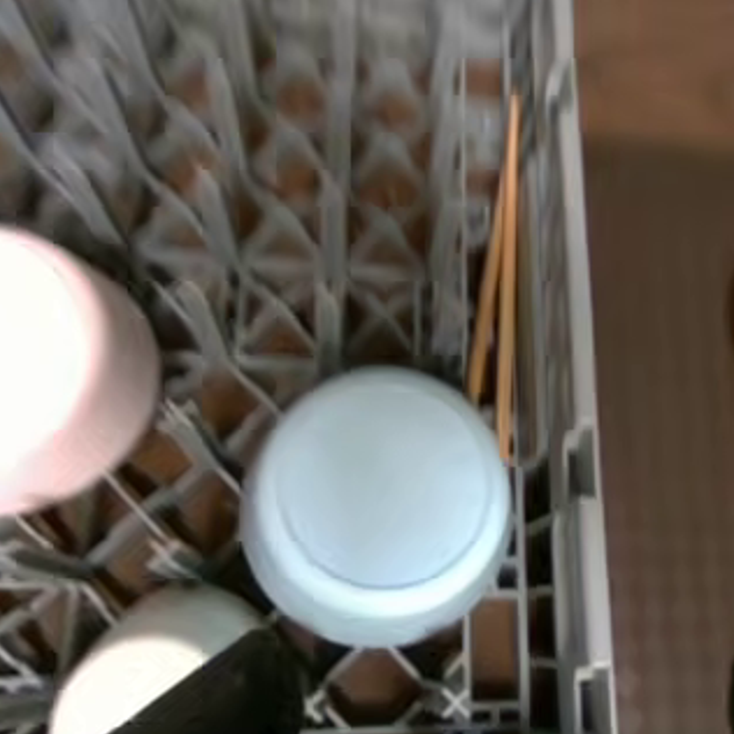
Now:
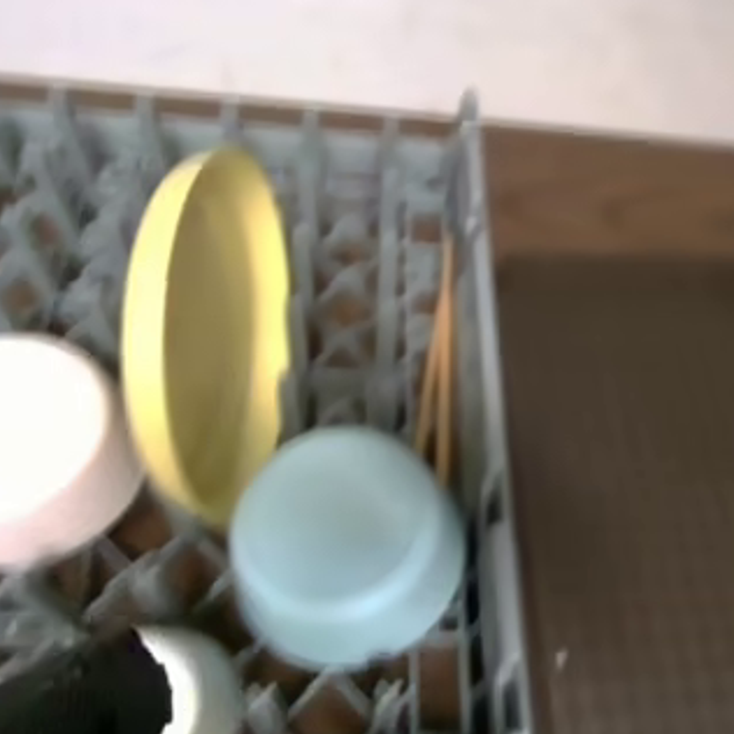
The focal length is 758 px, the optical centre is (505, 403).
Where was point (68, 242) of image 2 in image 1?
[38, 75]
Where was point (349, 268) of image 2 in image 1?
[392, 132]
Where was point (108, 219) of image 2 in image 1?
[88, 53]
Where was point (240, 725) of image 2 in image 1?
hidden
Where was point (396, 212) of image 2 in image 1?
[450, 66]
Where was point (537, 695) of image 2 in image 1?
hidden
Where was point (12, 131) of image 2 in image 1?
out of view
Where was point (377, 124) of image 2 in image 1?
out of view
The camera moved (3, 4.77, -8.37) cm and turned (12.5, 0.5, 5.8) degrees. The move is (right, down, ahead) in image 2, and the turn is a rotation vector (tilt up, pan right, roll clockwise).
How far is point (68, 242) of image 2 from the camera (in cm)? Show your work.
In image 1: (38, 75)
Lens distortion: too large to triangulate
Depth: about 50.4 cm
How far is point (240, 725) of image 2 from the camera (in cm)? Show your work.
In image 1: hidden, so can't triangulate
Depth: about 36.9 cm
